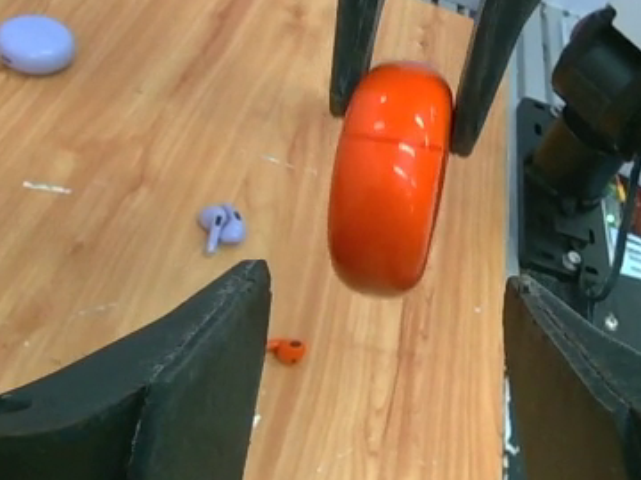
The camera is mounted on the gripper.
Prompt: How wide does the hand have to open to take the orange charging case located at (x=392, y=153)? In centimeters, please.
Response: ~2.0 cm

Prompt: Guess how far the orange charging case located at (x=392, y=153) is from the lens. In centimeters, please.
Response: ~12.5 cm

Prompt: So how far away from us is the lavender charging case located at (x=31, y=45) in this picture? In centimeters, please.
Response: ~45.6 cm

Prompt: So how long's the orange charging case located at (x=392, y=153)? In centimeters, please.
Response: ~4.5 cm

